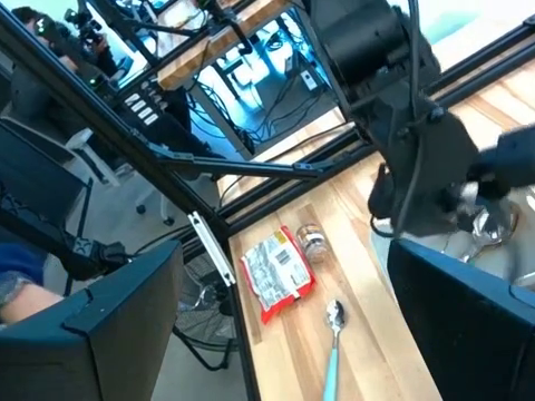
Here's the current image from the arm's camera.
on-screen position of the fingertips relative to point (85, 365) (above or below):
Above.
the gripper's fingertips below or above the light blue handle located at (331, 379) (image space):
Above.
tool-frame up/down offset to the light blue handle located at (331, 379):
Down: 13.4 inches.
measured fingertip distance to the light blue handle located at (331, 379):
17.4 inches.
